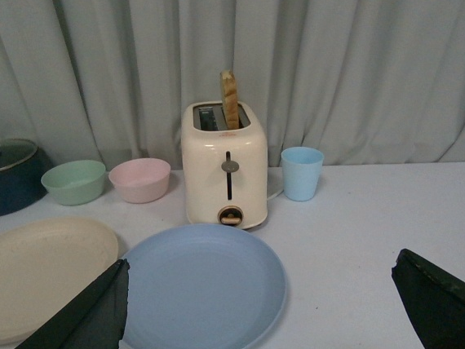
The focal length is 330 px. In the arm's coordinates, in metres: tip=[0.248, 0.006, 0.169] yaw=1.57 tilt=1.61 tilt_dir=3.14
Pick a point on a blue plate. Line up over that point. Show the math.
Blue plate: pixel (197, 289)
Spot straight below the gripper: below the image
Error right in the image ≈ -0.049 m
Error up in the image ≈ 0.238 m
Image right, in the arm's axes = (cos(yaw), sin(yaw)) = (cos(1.57), sin(1.57)) = (0.001, 1.000)
Image up, in the arm's axes = (-sin(yaw), cos(yaw)) = (-1.000, 0.001)
Move = error right × image right + error up × image up = -0.049 × (0.001, 1.000) + 0.238 × (-1.000, 0.001) = (-0.238, -0.049) m
Goal = tip + move = (0.248, 0.006) + (-0.238, -0.049) = (0.010, -0.043) m
Distance to move = √((-0.238)² + (-0.049)²) = 0.243 m
Lined up before the move (within 0.02 m)? 0.243 ≥ 0.02, so no
